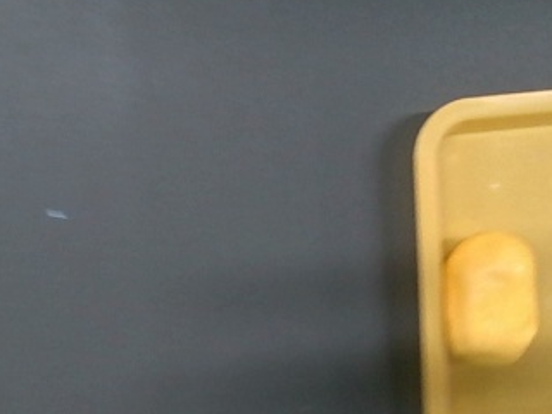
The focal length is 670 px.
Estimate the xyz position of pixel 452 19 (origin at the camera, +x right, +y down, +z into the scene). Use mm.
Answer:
(119, -126, 476)

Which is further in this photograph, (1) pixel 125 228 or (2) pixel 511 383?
(2) pixel 511 383

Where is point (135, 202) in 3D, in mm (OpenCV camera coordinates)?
(-98, -3, 458)

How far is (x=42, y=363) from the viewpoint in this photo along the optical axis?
1.504ft

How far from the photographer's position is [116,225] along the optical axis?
0.457 m

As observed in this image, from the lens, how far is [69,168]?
450 mm

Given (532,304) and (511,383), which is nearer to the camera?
(532,304)

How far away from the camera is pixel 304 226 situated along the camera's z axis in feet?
1.559

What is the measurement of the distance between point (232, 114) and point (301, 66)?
0.187 ft

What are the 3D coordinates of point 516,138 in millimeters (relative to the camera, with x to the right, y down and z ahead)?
(168, -47, 489)

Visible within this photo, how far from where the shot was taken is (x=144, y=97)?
453 millimetres

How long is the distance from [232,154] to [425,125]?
0.445ft

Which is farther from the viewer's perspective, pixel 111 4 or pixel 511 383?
pixel 511 383

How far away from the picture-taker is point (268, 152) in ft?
1.533

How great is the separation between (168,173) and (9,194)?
11.0 centimetres

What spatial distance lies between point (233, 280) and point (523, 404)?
239 mm

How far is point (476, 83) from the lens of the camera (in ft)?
1.582

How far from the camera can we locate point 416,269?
0.489 metres

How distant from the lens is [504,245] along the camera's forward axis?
44.6 cm

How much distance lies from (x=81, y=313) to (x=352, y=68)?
0.831 ft

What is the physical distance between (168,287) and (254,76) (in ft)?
0.514
